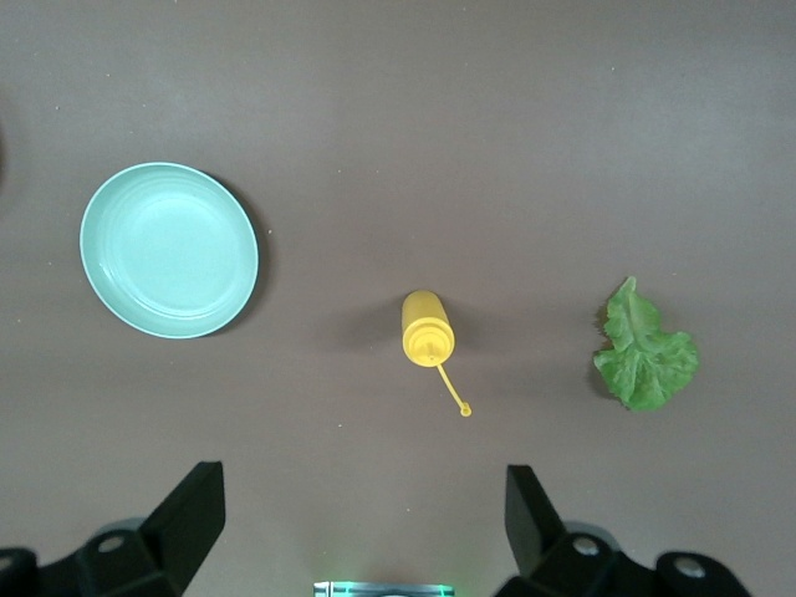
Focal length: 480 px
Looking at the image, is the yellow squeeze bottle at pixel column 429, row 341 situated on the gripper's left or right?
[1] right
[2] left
1

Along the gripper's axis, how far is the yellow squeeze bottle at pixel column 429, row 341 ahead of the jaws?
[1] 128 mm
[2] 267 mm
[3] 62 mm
2

